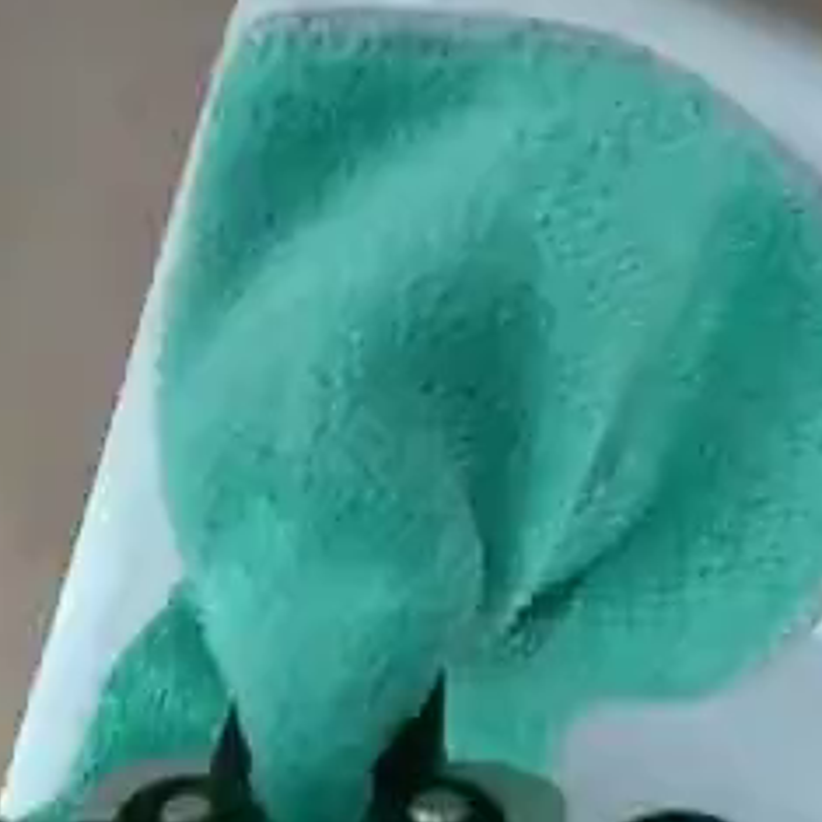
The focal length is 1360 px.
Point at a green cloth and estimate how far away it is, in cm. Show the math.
Position in the image: (547, 390)
Endpoints: (130, 647), (764, 134)
Span in pixels = sqrt((764 - 130)^2 + (647 - 134)^2) = 816 px
Physical span ≈ 10.8 cm
Distance from the camera = focal length * physical span / span in pixels = 1360 * 10.8 / 816 = 18.0 cm
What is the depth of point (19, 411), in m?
0.374
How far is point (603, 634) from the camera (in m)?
0.170
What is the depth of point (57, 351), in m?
0.362
